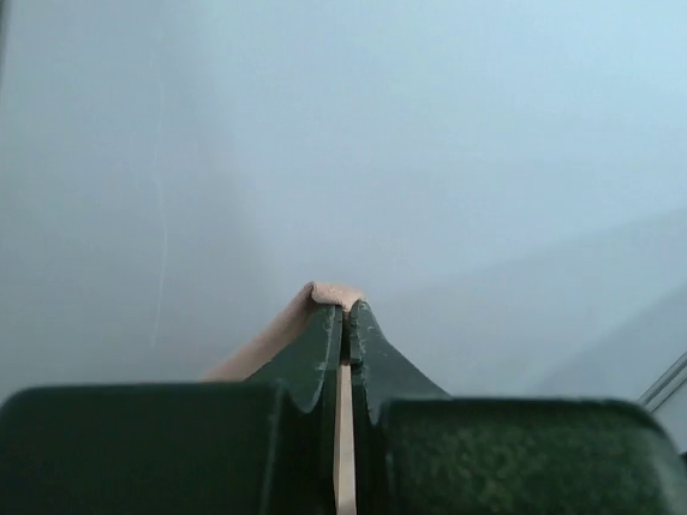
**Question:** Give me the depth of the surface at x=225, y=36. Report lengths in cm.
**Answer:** 47.3 cm or so.

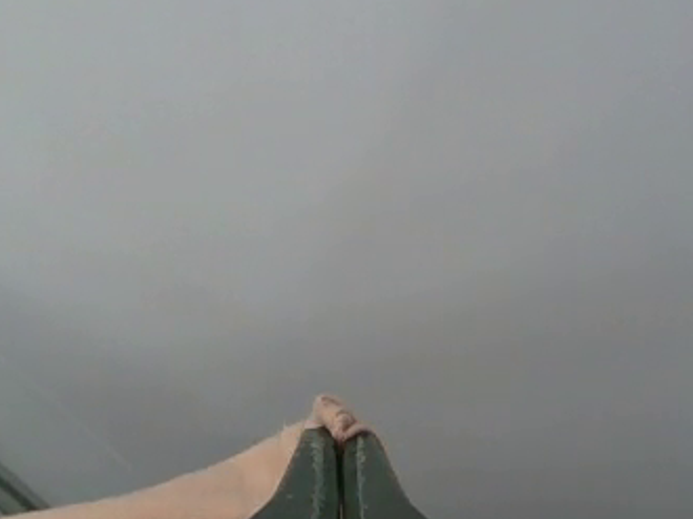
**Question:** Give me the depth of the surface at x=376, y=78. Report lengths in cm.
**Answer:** 32.8 cm or so.

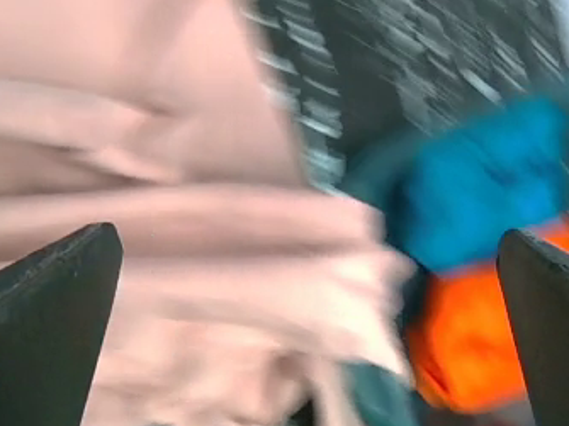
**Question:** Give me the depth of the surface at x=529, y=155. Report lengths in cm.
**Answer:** 54.6 cm or so.

